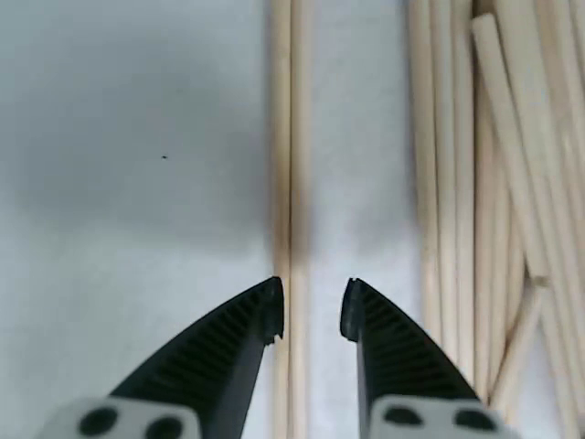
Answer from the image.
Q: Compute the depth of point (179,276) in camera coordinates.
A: The depth is 139 mm.
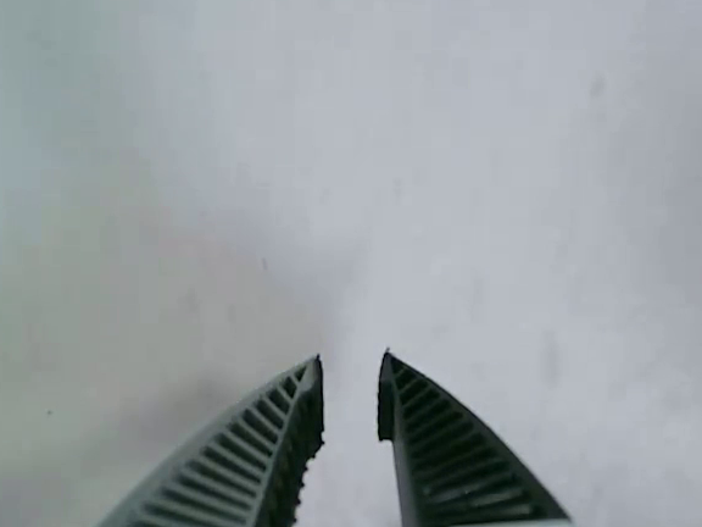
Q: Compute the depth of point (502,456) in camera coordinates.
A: The depth is 93 mm.
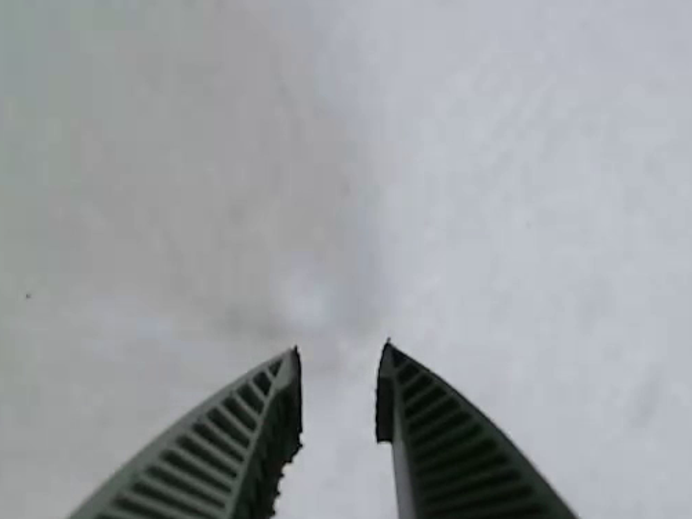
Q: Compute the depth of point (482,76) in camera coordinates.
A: The depth is 137 mm.
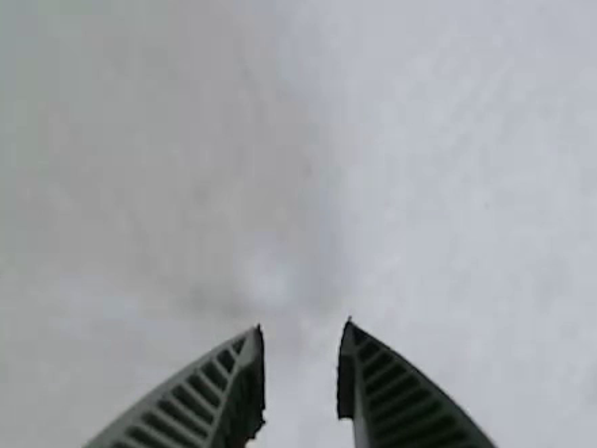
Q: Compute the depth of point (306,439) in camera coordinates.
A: The depth is 147 mm.
